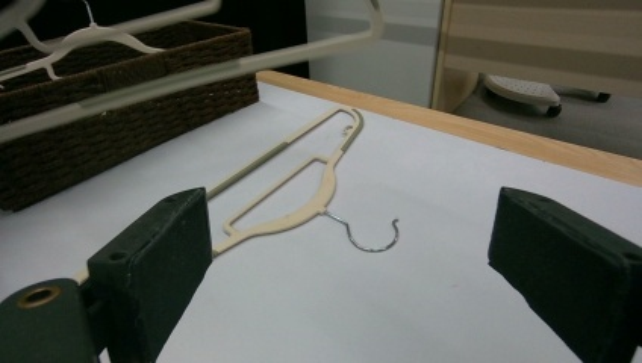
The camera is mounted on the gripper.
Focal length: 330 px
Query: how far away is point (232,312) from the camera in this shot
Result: 25.5cm
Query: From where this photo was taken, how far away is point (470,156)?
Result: 39.6cm
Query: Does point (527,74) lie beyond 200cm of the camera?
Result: no
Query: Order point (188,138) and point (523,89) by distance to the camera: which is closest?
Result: point (188,138)
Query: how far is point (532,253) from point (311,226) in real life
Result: 25.1cm
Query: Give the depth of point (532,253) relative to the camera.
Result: 8.2cm
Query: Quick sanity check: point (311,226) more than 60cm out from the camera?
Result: no
